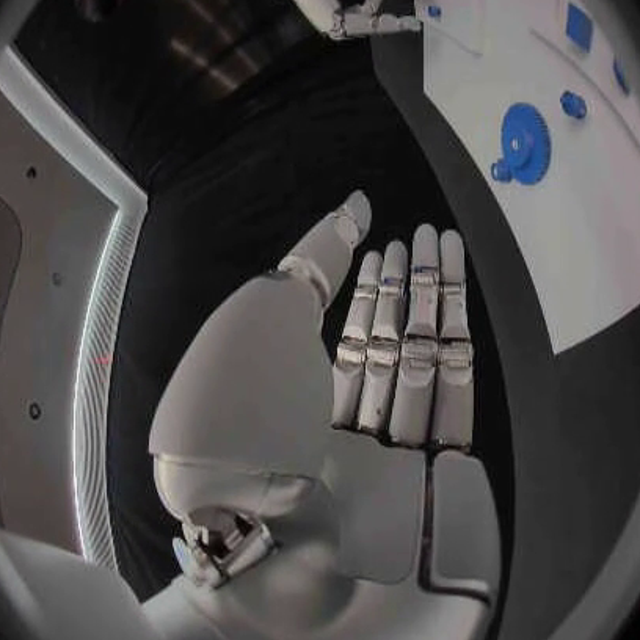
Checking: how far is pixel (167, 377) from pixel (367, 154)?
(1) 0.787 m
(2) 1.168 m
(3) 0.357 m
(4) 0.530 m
(2)
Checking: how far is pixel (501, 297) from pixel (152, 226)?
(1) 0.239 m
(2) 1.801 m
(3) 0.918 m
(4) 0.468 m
(2)
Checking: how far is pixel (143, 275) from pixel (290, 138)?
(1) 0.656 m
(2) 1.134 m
(2)
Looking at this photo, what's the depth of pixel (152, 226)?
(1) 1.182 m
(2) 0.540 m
(1)
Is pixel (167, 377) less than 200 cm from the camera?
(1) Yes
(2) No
(1)
